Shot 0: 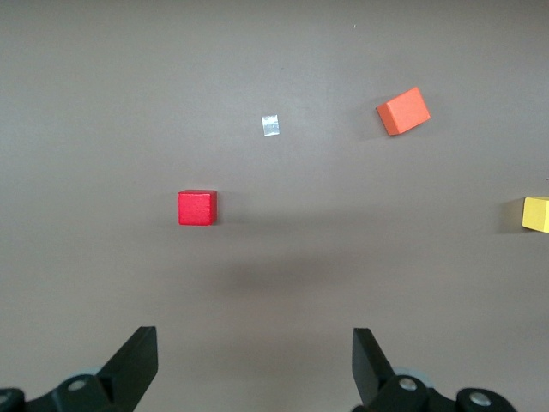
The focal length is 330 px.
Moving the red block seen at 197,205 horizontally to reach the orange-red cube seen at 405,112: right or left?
Right.
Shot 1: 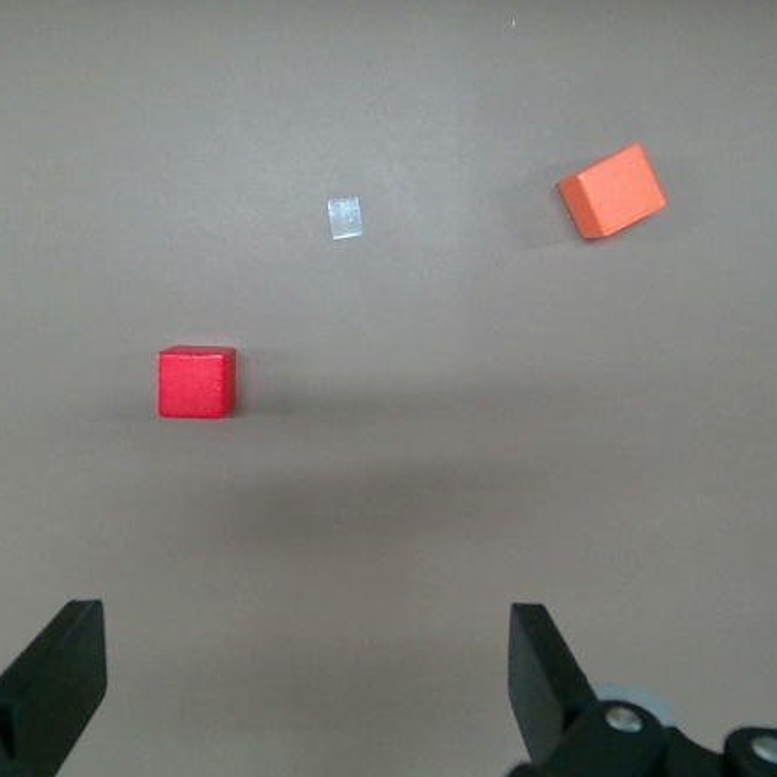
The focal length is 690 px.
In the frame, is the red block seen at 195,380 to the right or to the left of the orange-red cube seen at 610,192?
Left.
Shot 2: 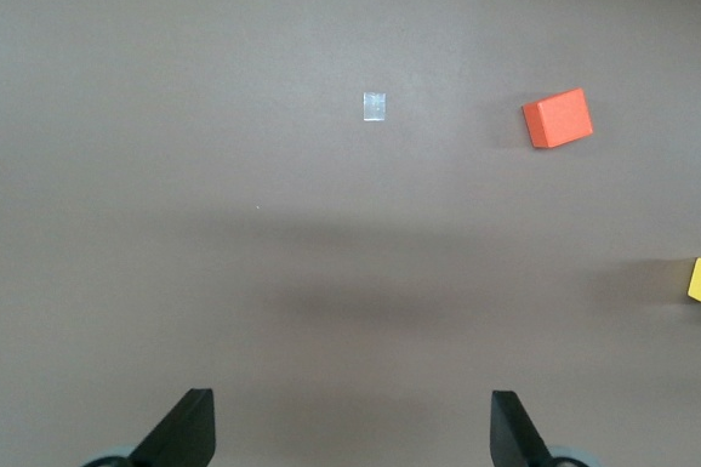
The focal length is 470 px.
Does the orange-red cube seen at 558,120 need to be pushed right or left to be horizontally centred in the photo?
Left.
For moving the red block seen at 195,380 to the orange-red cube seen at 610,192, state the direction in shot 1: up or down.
Up.
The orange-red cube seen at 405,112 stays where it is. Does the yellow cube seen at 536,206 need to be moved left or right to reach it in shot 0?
Left.
